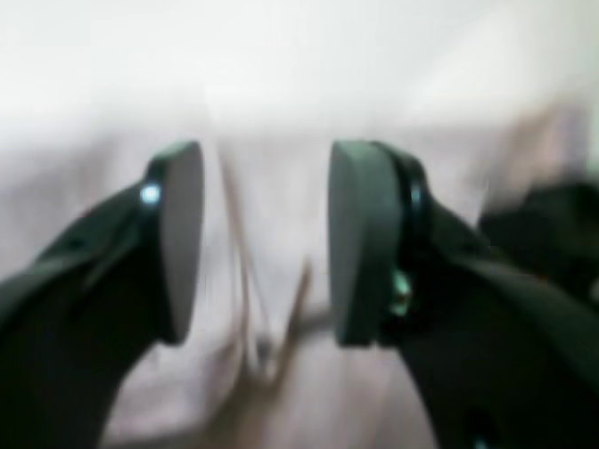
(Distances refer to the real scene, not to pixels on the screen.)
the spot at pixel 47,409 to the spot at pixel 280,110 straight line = 18cm
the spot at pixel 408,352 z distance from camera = 10cm
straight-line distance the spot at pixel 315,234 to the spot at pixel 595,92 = 27cm
